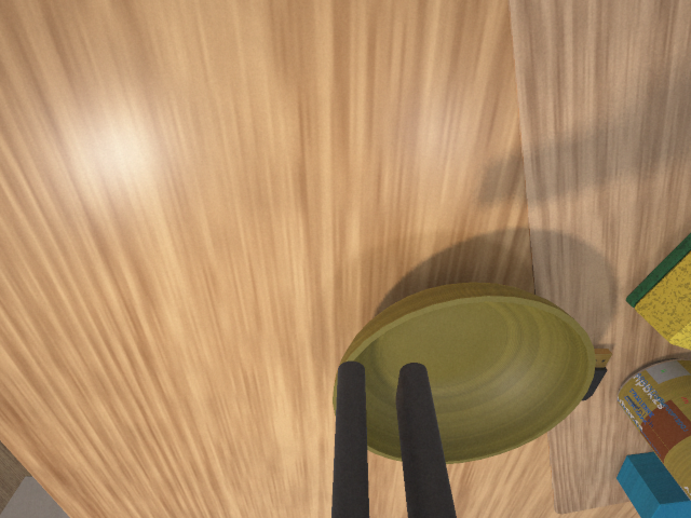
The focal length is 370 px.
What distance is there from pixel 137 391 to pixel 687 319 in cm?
29.8

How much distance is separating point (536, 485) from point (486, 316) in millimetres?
220

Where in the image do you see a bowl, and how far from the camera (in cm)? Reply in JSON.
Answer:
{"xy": [474, 367], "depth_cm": 22.2}

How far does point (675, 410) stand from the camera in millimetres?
207

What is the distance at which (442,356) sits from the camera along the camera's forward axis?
0.216 meters

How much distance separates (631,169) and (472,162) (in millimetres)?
70

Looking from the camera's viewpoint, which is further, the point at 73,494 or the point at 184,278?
the point at 73,494

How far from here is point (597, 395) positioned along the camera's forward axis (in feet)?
0.819

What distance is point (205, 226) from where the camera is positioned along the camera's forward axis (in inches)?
6.66

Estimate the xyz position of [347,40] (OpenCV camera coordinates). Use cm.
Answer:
(0.1, -7.8, 13.1)

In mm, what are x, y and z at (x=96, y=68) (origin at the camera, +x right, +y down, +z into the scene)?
(-89, -68, 133)

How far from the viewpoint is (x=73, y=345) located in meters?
0.207

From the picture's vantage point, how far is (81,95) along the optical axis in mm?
137

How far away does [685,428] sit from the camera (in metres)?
0.200

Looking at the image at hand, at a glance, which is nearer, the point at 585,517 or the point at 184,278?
the point at 184,278

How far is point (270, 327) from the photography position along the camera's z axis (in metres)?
0.205

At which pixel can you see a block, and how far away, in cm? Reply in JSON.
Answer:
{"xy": [652, 488], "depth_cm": 27.3}

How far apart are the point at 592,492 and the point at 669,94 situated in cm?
34.0
